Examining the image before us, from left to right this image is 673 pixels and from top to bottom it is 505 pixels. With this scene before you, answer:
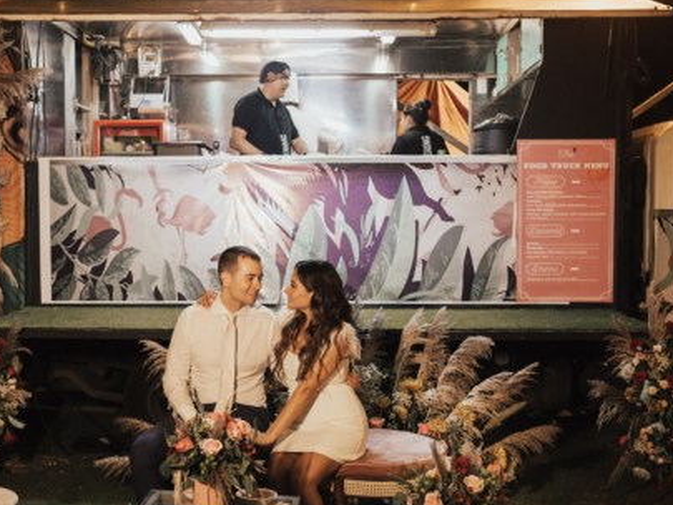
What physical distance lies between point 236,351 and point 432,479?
1660 mm

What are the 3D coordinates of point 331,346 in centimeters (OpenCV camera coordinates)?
(-3, 46, 461)

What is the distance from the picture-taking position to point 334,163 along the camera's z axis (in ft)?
22.5

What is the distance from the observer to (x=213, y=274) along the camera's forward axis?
679 cm

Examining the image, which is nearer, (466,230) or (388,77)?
(466,230)

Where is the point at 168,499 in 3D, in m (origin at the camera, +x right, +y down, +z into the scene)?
(-0.77, 1.13, 4.22)

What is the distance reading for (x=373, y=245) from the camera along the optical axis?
6.85 metres

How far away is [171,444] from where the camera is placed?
13.0 feet

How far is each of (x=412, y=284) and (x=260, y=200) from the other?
1278mm

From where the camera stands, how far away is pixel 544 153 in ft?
22.2

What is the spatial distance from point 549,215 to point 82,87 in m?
4.82

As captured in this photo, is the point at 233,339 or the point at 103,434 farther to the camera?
the point at 103,434

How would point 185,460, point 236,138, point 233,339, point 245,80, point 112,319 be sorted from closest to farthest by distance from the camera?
point 185,460 < point 233,339 < point 112,319 < point 236,138 < point 245,80

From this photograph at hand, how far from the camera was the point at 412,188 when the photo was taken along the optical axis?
270 inches

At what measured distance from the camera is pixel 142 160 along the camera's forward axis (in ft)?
22.2

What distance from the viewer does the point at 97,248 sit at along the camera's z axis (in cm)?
678

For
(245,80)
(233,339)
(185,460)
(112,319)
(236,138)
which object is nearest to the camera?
(185,460)

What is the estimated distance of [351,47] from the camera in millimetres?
10200

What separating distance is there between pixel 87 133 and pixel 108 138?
34 cm

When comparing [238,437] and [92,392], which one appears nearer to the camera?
[238,437]

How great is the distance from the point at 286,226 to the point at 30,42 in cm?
244

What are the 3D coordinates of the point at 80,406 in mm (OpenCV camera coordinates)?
(-1869, 1124, 6699)

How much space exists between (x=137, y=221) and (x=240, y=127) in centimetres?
153
